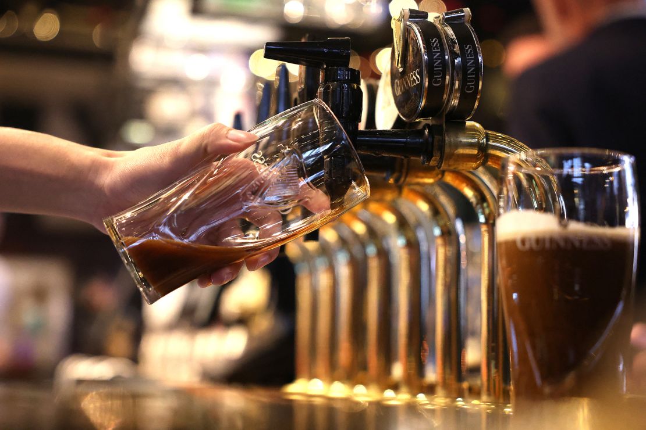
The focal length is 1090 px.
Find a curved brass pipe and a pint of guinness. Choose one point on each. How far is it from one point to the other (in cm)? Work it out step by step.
Curved brass pipe: at (442, 291), depth ≈ 96.3 cm
Pint of guinness: at (568, 271), depth ≈ 69.6 cm
Offset in the image plane ≈ 6.0 cm
Depth offset = 96.3 − 69.6 = 26.7 cm
Distance = √(offset in the image plane² + depth offset²) = √(6.0² + 26.7²) = 27.4 cm
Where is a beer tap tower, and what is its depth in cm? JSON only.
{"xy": [426, 157], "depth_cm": 85.2}
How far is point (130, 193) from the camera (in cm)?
98.1
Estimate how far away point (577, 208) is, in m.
0.702
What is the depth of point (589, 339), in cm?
70.0
